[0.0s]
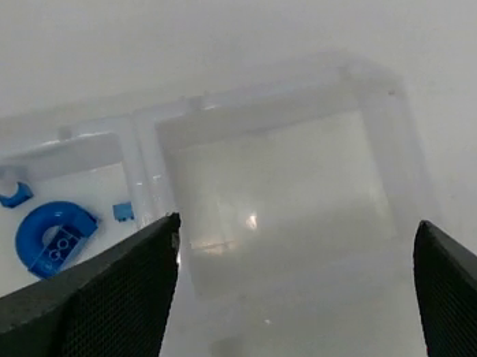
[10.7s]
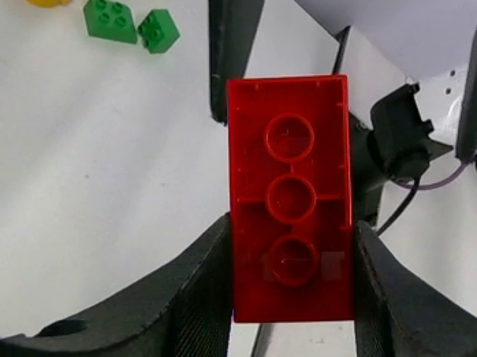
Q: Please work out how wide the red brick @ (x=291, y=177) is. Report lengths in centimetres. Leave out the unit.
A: 3.2
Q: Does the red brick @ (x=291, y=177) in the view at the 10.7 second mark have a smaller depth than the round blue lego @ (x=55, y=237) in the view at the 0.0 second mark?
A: yes
